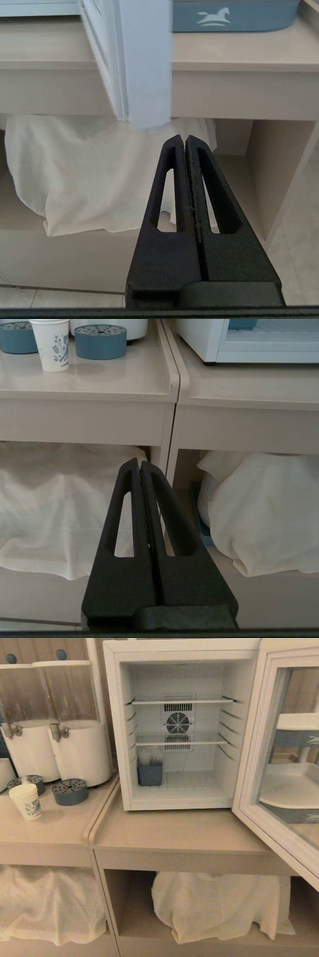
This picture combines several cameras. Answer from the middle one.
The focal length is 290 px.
The scene depth at the spot at pixel x=293, y=442 is 56.6 centimetres.
From the viewpoint of this photo, the spot at pixel x=244, y=582 is 84.7 centimetres away.
From the viewpoint of this photo, the spot at pixel x=50, y=332 is 49.6 centimetres away.
In this image, the depth of the spot at pixel x=271, y=435 is roughly 55.2 centimetres.
For the spot at pixel x=80, y=346 versus the cup at x=51, y=345, the deeper object is the spot at pixel x=80, y=346.
By my estimate, the spot at pixel x=103, y=432 is 52.8 centimetres from the camera.
